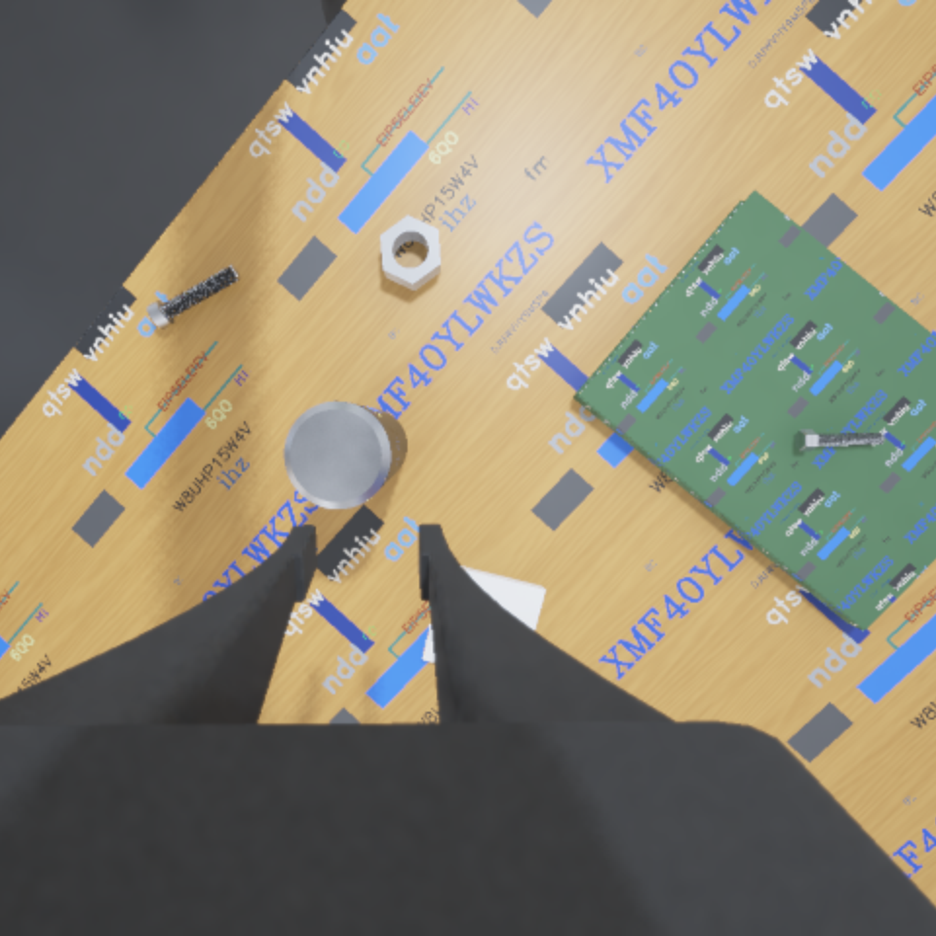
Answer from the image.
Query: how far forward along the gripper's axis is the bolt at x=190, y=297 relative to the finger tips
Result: Around 26.3cm to go.
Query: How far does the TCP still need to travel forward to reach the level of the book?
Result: About 22.1cm.
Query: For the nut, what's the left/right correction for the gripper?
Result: Roughly 1.5cm right.
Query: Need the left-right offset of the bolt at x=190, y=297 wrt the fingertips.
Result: Probably 13.9cm left.
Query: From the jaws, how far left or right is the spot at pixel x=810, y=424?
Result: Roughly 27.4cm right.
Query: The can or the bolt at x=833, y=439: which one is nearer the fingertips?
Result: The answer is the can.
